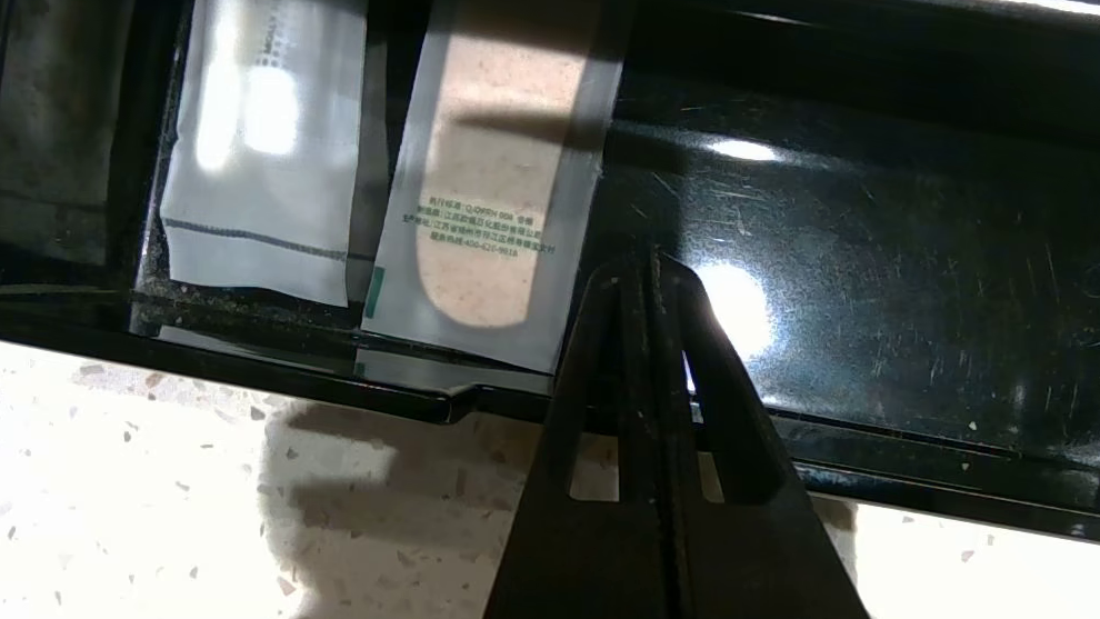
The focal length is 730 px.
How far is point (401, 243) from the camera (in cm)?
14.5
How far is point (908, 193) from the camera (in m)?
0.146
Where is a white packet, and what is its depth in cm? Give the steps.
Location: (520, 59)
Opposite edges: (403, 144), (595, 187)
Span in the image = √((595 − 403)² + (187 − 144)²) = 197 px
Real span ≈ 3.8 cm
Depth = focal length × real span / span in the image = 730 × 3.8 / 197 = 14.1 cm
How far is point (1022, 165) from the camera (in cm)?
14.5
